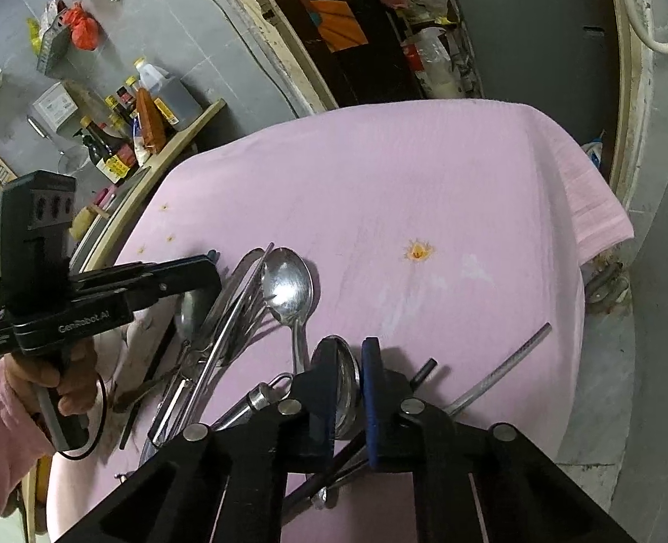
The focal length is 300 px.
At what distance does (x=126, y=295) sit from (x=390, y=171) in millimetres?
172

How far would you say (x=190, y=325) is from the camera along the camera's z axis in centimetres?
18.2

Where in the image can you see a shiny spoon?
(344,382)

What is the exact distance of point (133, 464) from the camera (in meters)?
0.15

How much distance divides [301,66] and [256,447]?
686mm

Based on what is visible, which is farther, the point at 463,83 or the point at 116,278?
the point at 463,83

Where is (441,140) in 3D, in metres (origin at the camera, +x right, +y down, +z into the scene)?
(0.070, -0.085, 0.176)

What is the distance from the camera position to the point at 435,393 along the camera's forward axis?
104mm

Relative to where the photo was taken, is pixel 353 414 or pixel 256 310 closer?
pixel 353 414

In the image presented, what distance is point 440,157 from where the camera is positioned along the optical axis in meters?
0.17

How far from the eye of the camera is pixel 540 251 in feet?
0.36

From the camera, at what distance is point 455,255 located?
5.18 inches

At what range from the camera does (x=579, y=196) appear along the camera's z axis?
0.434 ft

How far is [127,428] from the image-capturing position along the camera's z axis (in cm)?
17.5

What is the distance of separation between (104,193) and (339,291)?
1060mm

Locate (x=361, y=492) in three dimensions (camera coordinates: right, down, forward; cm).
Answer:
(1.0, 8.4, 9.3)

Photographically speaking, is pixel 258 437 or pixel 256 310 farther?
pixel 256 310

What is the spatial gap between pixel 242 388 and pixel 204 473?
95 millimetres
